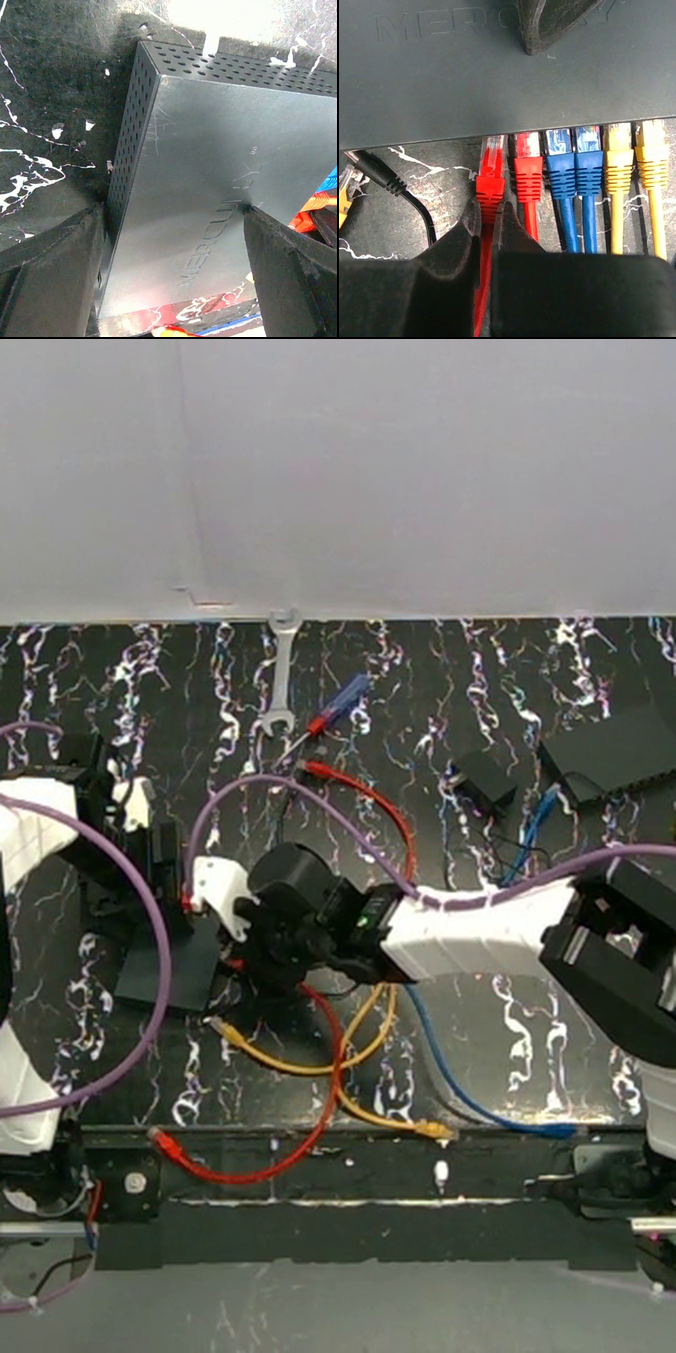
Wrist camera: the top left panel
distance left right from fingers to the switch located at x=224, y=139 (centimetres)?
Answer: right by 1.8 cm
